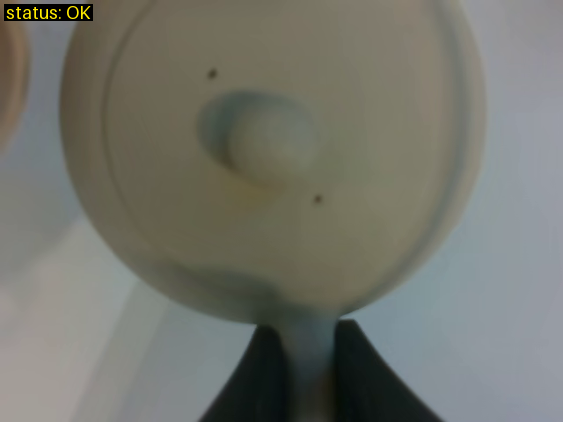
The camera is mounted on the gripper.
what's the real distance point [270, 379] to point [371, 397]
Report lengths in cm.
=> 1.8
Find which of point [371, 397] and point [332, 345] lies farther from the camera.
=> point [332, 345]
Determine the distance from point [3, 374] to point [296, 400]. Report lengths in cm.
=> 16.8
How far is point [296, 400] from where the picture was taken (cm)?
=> 10.6
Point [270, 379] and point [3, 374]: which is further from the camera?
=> point [3, 374]
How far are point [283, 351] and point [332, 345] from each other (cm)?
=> 1.0
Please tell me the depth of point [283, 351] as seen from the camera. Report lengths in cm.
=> 10.4
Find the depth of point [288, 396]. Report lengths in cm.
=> 10.5
